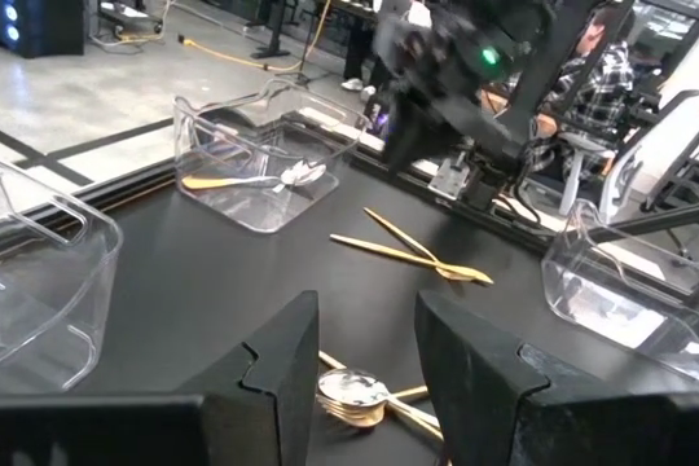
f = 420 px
Which is farther from the gripper's fingertips, the spoon bowl at pixel column 352, row 391 or the bin at pixel column 256, row 175? the bin
Which horizontal direction does the crossed gold sticks at pixel column 439, row 266 take toward the bin at pixel column 256, row 175 in this image, right or left? left
From the camera's point of view, does the crossed gold sticks at pixel column 439, row 266 need to move closer or farther to get to the spoon bowl at pixel column 352, row 391? closer
Please state whether the bin at pixel column 256, row 175 is down or up from the crossed gold sticks at pixel column 439, row 266 in the image frame. up
